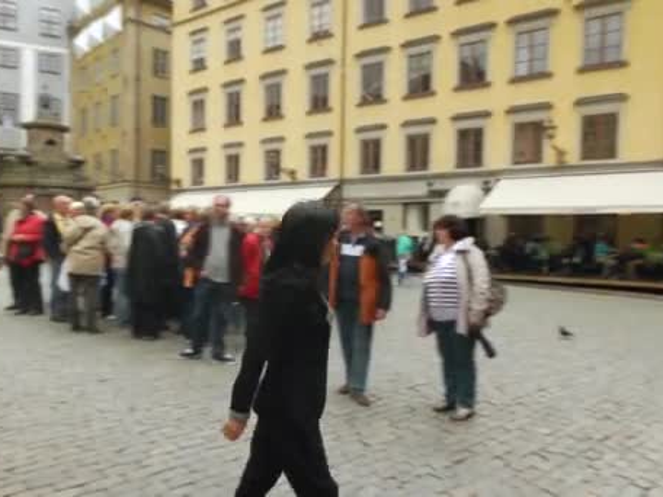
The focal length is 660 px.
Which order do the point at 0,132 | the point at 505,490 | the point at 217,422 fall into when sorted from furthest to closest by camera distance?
1. the point at 0,132
2. the point at 217,422
3. the point at 505,490

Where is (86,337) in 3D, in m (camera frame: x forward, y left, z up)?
(8.86, 3.31, -1.21)

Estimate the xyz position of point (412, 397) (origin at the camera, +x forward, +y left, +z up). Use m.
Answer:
(6.41, -0.79, -1.46)

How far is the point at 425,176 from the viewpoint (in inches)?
1077

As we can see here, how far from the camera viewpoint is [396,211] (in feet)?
92.9

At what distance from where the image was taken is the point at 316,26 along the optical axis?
1242 inches

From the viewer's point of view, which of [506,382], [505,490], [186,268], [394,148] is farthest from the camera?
[394,148]

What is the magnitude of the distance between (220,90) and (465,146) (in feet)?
52.0

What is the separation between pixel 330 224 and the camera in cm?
290

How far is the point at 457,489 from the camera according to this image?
4234mm

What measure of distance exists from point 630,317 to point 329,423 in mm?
9482

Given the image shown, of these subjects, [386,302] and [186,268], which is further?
[186,268]

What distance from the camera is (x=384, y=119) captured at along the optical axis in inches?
1132

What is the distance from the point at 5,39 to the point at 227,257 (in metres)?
52.6

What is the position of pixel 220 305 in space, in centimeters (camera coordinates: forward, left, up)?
(764, 130, -67)

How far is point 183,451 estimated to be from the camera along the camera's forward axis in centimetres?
475

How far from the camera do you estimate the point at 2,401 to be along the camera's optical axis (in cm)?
581

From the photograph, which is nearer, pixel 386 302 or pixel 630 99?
pixel 386 302

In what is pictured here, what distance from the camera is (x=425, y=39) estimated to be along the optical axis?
89.5ft

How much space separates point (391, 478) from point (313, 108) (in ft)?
92.9

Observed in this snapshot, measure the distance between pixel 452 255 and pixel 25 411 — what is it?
387cm

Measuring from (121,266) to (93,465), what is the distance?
5428 mm

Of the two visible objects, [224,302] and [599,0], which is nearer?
[224,302]
